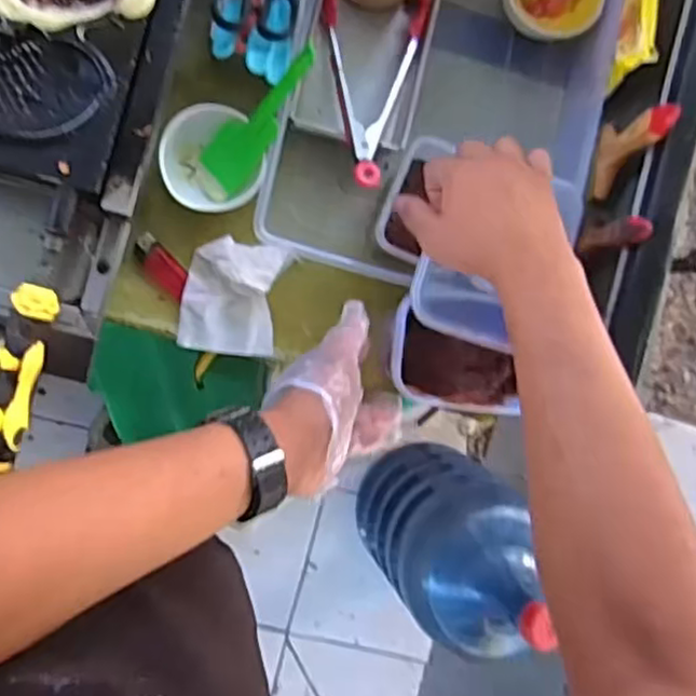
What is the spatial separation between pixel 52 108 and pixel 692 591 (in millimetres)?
468

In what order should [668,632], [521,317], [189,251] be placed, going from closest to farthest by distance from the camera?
[668,632], [521,317], [189,251]

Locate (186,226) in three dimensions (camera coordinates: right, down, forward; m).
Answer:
(-0.153, -0.114, 0.656)

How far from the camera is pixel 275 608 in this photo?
4.733ft

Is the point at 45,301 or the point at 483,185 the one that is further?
the point at 483,185

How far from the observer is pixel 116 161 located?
0.463m

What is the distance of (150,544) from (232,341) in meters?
0.272

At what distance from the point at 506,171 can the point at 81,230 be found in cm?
32.0

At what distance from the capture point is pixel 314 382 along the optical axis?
50.3 centimetres

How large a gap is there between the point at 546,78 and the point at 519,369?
1.237 feet

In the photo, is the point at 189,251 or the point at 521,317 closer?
the point at 521,317

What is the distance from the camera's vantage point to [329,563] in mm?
1464

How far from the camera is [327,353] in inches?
20.63

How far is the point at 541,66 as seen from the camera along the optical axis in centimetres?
74.1

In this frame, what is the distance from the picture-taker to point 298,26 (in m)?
0.624

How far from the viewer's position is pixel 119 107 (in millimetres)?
456

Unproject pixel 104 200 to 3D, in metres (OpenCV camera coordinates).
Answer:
(-0.164, -0.099, 0.462)

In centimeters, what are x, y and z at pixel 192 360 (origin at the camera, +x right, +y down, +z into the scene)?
(-18.6, 1.2, 84.3)

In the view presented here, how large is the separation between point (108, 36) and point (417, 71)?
1.043 ft

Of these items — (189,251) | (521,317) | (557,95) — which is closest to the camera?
(521,317)

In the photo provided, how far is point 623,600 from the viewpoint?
0.436 metres

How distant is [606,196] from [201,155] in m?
0.358

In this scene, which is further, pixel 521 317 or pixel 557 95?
pixel 557 95
